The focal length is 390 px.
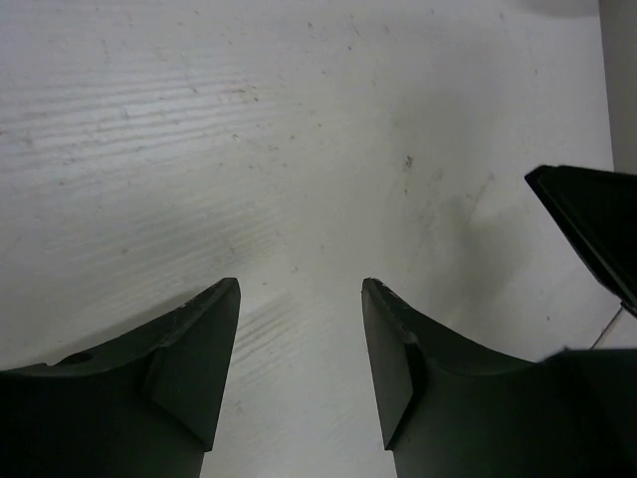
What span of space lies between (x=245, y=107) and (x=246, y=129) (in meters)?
0.010

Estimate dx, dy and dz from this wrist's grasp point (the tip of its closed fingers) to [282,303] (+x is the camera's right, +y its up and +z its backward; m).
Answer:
(-0.009, -0.012, -0.039)

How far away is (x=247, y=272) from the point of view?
0.177 m

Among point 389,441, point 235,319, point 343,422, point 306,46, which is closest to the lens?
point 389,441

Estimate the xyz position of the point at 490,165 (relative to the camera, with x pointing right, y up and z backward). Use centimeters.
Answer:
(14.0, 6.1, -30.1)

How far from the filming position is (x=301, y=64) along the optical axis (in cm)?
19.1

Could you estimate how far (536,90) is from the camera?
0.346m

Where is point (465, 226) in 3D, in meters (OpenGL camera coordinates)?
(0.112, 0.013, -0.282)

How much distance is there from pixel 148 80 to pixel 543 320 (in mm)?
383

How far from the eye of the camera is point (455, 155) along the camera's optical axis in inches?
10.73

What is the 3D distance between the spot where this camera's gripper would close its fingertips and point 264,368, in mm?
57

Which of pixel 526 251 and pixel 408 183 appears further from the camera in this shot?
pixel 526 251

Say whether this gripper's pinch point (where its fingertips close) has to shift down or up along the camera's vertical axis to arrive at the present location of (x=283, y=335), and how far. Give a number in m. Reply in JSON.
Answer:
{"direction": "down", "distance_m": 0.028}

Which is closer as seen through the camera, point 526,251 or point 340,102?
point 340,102

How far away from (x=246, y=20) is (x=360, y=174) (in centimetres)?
9.5

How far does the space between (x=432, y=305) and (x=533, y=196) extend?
0.170 metres

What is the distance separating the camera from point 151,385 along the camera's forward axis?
74 mm

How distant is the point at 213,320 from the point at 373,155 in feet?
0.477

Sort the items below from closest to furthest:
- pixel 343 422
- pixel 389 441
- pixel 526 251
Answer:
pixel 389 441, pixel 343 422, pixel 526 251

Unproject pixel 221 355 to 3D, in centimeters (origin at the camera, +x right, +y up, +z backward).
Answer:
(-2.9, -3.6, -12.7)

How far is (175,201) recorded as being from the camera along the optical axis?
15.7cm

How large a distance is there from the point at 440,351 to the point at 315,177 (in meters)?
0.135

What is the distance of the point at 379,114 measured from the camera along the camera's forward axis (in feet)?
0.740

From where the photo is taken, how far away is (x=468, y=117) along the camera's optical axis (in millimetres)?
281

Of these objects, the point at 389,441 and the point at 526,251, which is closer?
the point at 389,441

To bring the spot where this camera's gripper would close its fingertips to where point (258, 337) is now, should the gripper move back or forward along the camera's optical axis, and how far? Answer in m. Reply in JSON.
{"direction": "forward", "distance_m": 0.032}

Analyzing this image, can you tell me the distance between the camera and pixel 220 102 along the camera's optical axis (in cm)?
16.7
